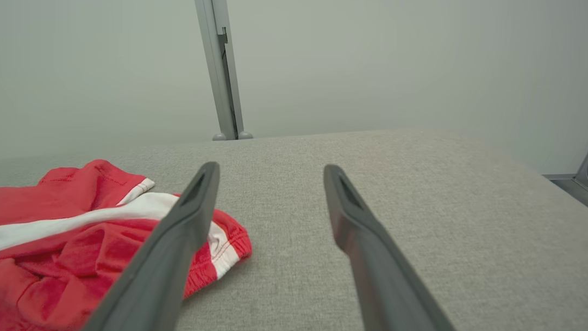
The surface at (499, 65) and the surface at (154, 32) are 78 centimetres apart.
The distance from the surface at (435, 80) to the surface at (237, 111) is 48 centimetres.
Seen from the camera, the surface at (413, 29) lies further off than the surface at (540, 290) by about 39 centimetres.
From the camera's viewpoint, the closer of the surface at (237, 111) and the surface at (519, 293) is the surface at (519, 293).
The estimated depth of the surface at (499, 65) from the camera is 62 centimetres.
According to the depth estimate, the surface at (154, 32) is 55 centimetres from the camera.
